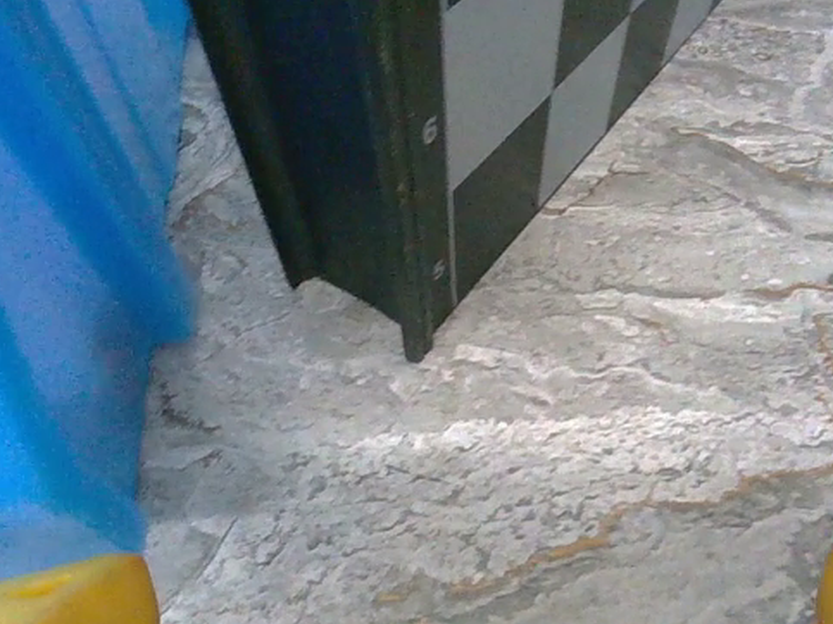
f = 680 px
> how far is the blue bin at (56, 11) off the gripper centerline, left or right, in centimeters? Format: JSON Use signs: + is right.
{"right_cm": -7.5}
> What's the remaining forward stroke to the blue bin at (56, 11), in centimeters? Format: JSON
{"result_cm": 6.0}
